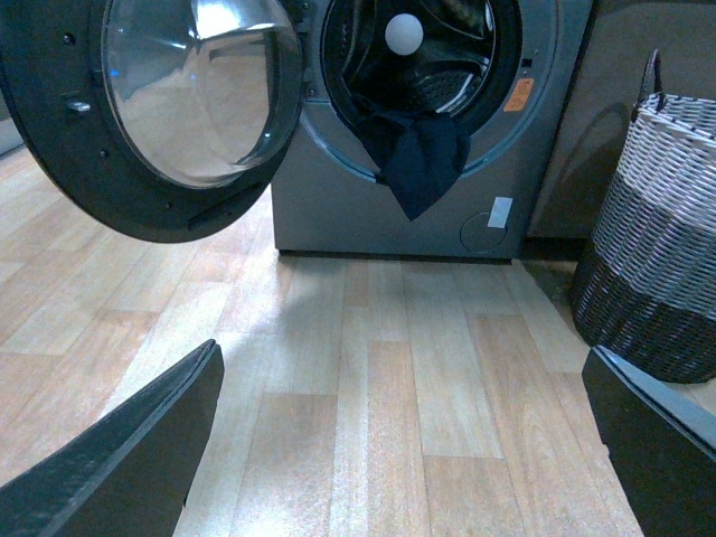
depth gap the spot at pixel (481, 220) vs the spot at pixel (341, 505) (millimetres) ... 438
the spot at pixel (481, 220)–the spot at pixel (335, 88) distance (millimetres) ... 454
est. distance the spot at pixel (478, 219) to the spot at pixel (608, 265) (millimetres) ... 301
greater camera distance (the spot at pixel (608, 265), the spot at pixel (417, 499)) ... spot at pixel (608, 265)
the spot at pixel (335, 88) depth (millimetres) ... 875
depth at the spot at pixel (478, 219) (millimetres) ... 1062
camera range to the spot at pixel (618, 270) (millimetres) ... 847
